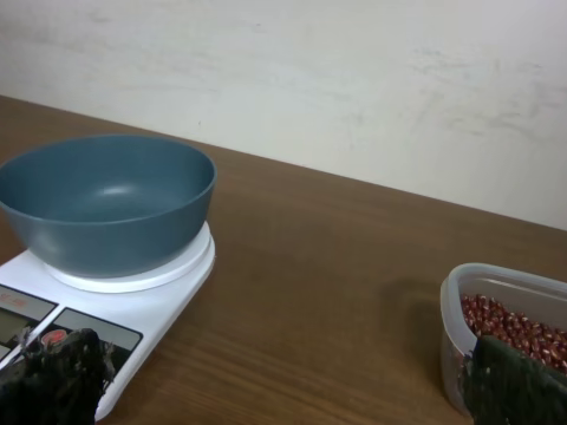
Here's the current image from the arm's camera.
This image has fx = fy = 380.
Input: Is your hand currently to the right of the white scale seen at [26, 294]?
Output: Yep.
Input: To get the bowl seen at [102, 196] to the white scale seen at [26, 294], which way does it have to go in the frame: down or up?
Output: Down.
Input: In the photo, does the bowl seen at [102, 196] sit to the right or to the left of the fingertips?
Output: Left.
